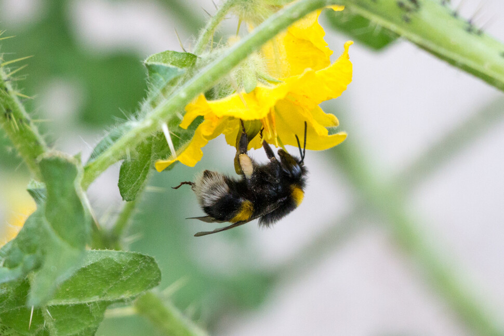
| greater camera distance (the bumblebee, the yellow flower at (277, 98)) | the bumblebee |
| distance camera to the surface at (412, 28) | 0.097 m |
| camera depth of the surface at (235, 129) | 0.115 m |
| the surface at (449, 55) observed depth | 0.096 m |
